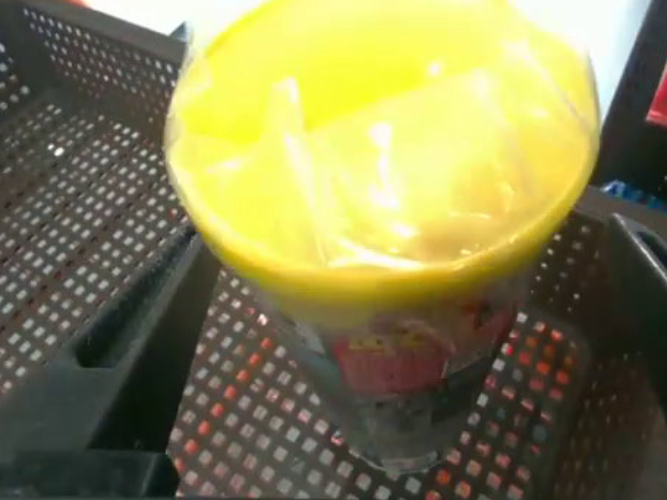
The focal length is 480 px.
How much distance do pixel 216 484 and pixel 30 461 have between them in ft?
0.732

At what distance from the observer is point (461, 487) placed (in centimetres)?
24.5

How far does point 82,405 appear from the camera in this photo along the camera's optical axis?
0.075 meters

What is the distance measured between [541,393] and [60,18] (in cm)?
39.8

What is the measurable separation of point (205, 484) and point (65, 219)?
208mm

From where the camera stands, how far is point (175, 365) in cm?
9.9

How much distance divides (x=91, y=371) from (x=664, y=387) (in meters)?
0.111

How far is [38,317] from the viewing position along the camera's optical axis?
0.320 meters

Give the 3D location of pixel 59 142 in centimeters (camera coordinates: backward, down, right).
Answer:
(-38.3, -8.1, -20.7)

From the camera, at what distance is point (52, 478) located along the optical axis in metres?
0.066

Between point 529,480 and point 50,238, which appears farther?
point 50,238

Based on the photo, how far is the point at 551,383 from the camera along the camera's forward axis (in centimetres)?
26.0

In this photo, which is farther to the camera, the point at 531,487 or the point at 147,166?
the point at 147,166

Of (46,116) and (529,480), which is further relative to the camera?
(46,116)

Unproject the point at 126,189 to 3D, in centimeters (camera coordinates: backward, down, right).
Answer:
(-35.5, -4.3, -14.6)

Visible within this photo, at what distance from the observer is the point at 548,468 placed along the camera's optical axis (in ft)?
0.789

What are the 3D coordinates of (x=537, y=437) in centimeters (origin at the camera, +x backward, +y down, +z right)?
(-24.9, 10.1, 11.0)

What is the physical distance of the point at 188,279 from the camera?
104 millimetres

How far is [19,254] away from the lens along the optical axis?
343 millimetres

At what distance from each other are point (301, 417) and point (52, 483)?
8.67 inches

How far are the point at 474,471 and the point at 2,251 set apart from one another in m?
0.337
